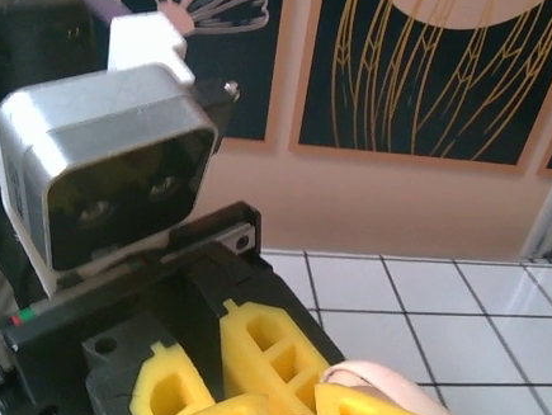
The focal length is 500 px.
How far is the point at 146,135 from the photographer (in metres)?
0.109

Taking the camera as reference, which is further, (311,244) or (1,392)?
(311,244)

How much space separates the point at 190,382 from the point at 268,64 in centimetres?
51.0

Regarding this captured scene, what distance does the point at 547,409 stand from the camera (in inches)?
18.24

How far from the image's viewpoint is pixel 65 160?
0.313 feet

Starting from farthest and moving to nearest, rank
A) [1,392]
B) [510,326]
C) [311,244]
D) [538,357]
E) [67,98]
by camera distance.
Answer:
[311,244], [510,326], [538,357], [1,392], [67,98]

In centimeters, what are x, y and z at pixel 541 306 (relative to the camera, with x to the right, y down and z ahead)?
(32.3, 12.1, 60.0)

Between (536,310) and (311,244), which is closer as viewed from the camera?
(536,310)

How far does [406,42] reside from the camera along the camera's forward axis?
59.2 cm

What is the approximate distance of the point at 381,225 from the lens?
0.716 meters

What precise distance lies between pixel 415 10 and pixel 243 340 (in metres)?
0.536

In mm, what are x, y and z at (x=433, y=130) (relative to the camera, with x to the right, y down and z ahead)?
(204, -100, 652)

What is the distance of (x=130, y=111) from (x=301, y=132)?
1.761ft

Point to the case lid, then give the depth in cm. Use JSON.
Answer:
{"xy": [394, 391], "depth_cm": 11.4}

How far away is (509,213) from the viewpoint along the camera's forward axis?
0.729m

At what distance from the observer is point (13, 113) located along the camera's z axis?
0.319ft

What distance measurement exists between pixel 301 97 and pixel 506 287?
1.151 feet

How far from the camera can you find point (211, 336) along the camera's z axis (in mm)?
147
